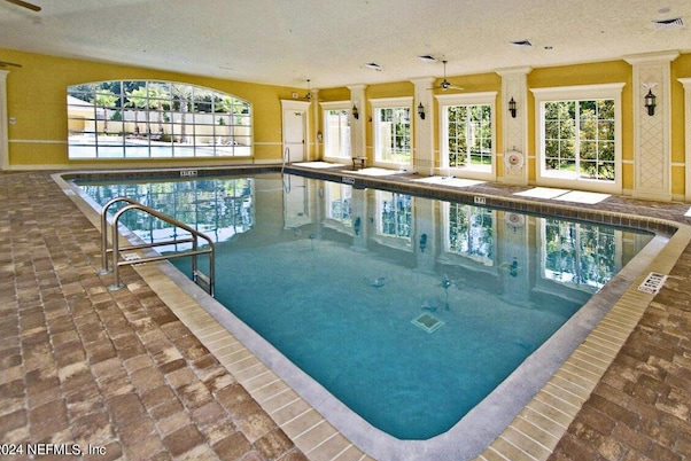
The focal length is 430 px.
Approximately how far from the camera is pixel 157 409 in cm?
196

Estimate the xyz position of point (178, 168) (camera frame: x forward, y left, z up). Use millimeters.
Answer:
(13886, 5390, 2020)

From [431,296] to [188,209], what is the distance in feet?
19.6

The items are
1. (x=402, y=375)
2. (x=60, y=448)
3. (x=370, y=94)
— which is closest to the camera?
(x=60, y=448)

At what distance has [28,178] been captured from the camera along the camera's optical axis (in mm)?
9998

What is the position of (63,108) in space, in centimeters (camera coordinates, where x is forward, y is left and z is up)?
(1189, 779, 338)

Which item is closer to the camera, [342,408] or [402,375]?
[342,408]

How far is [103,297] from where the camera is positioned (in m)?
3.29

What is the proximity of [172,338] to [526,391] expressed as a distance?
2.09 meters

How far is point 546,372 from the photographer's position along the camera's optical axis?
2.56m

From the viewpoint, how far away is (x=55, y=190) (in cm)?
827

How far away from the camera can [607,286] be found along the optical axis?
401 cm

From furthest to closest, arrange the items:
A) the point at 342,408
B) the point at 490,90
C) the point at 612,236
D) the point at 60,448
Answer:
the point at 490,90 → the point at 612,236 → the point at 342,408 → the point at 60,448

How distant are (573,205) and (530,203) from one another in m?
0.75

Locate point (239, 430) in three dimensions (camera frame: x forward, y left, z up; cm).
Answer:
(185, 45, -86)

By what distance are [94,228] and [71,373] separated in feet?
12.2

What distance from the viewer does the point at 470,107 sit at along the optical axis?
12082 millimetres

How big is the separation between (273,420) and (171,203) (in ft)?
26.8

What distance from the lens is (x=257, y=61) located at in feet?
35.9

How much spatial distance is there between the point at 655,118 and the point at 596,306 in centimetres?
720

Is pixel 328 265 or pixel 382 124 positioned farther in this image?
pixel 382 124

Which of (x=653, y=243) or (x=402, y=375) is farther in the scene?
(x=653, y=243)

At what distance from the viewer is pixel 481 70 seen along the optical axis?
11.1 m
